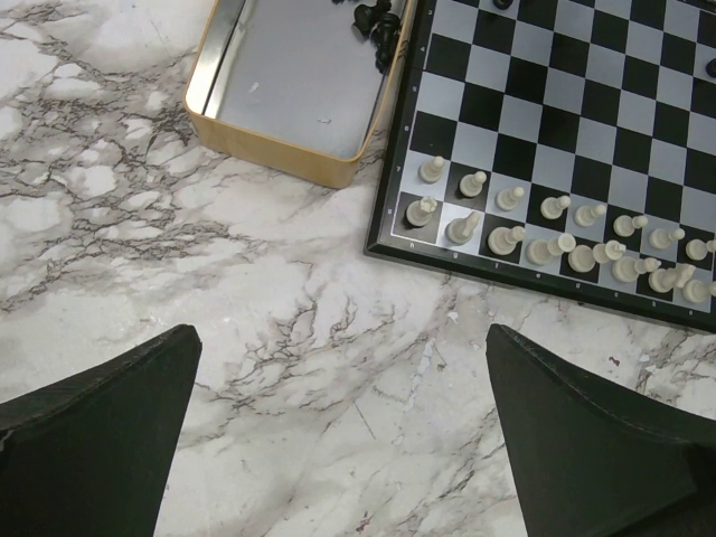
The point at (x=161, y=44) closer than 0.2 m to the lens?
No.
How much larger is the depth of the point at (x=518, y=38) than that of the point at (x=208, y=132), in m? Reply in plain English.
The additional distance from the camera to the point at (x=518, y=38), beyond the point at (x=208, y=132), is 0.059 m.
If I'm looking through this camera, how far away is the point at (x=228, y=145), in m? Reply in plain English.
From the lens, the point at (x=228, y=145) is about 0.327 m away.
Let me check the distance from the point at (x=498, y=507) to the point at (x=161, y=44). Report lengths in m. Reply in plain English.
The distance of the point at (x=498, y=507) from the point at (x=161, y=44) is about 0.407 m.
